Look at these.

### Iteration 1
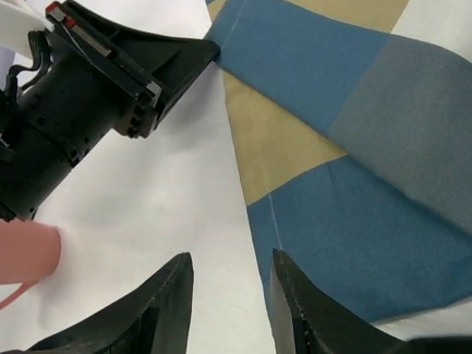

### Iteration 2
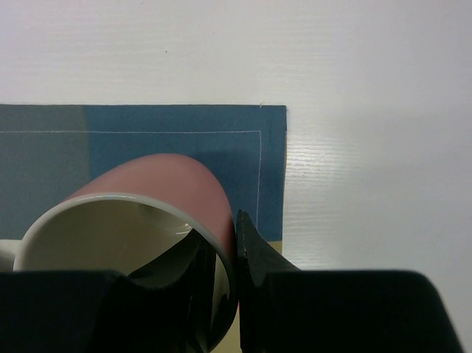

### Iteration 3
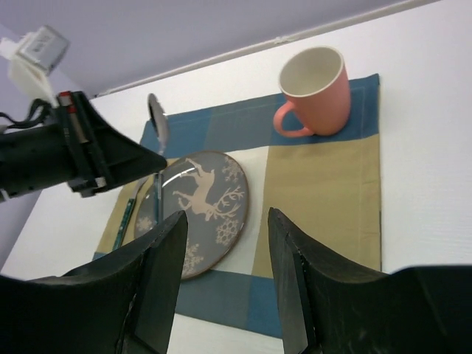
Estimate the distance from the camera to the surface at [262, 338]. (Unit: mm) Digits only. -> 330
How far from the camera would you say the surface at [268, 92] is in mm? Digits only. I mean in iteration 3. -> 518
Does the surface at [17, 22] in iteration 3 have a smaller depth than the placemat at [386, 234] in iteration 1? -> no
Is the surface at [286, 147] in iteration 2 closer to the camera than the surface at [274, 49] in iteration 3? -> yes
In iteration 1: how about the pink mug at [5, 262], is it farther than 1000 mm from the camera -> no
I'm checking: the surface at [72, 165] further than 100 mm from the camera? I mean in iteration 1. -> yes
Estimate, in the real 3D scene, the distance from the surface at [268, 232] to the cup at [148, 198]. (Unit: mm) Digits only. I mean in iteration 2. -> 159
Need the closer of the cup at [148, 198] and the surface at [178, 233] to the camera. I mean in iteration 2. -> cup at [148, 198]
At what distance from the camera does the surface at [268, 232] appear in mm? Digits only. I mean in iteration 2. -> 243
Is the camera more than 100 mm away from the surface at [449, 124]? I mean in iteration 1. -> yes
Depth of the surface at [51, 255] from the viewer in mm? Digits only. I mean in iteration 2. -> 116
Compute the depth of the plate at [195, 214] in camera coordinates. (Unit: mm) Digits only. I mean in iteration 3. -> 457
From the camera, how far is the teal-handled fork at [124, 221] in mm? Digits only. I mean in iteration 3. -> 530
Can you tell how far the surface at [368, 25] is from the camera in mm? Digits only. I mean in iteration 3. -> 477
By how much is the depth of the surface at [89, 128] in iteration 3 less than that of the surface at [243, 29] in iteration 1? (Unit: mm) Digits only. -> 68
